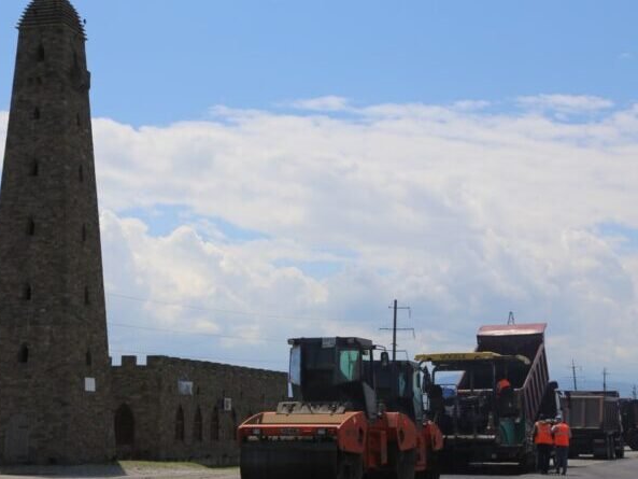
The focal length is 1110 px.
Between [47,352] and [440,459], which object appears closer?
[440,459]

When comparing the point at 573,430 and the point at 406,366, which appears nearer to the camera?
the point at 406,366

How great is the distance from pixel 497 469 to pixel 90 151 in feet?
65.7

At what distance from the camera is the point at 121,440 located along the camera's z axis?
151ft

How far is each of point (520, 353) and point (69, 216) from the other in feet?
56.3

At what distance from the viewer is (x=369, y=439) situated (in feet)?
70.3

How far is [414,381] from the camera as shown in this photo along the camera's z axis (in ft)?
83.0

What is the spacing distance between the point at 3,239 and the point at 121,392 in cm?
879

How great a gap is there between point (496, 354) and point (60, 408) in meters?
16.4

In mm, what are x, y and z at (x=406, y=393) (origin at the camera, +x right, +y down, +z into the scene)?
(1930, 3412, 24795)

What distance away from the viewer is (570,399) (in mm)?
40153

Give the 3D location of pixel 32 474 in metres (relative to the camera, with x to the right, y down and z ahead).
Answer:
(-9.65, 7.92, 37.25)

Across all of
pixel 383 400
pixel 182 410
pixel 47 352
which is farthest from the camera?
pixel 182 410

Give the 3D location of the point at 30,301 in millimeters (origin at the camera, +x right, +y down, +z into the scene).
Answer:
(-10477, 2269, 40129)

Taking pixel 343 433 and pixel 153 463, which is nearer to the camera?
pixel 343 433

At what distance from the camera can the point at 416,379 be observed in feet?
83.5

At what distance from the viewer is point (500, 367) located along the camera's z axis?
33.1m

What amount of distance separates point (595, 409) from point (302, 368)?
24.1 metres

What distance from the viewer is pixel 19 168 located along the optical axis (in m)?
41.2

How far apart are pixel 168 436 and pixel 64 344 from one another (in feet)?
25.2

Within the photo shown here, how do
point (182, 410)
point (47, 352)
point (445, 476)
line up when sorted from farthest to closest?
point (182, 410)
point (47, 352)
point (445, 476)

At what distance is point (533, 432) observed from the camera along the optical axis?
3308 cm

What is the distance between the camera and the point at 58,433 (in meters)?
39.7
